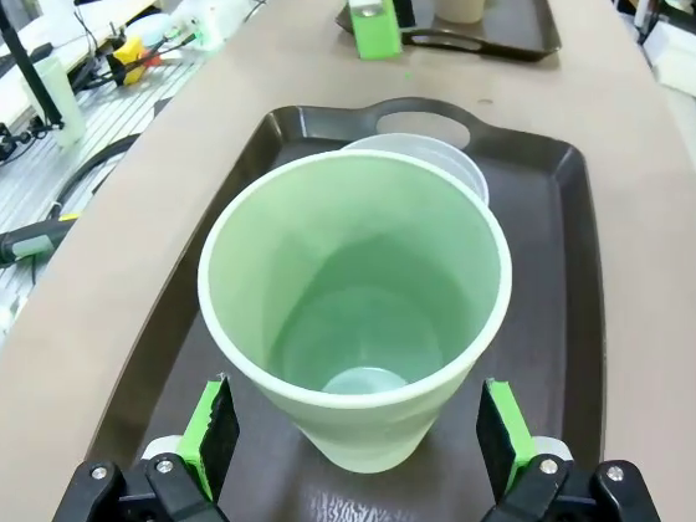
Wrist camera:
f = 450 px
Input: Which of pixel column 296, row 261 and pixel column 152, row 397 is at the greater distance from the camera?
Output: Pixel column 152, row 397.
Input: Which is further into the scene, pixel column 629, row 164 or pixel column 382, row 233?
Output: Pixel column 629, row 164.
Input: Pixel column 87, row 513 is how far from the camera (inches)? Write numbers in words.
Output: Three inches.
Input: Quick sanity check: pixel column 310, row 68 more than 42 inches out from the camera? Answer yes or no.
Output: No.
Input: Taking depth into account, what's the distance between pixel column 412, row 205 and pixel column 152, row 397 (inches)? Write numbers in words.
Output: Nine inches.
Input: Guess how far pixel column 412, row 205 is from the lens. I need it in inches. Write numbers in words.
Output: Five inches.
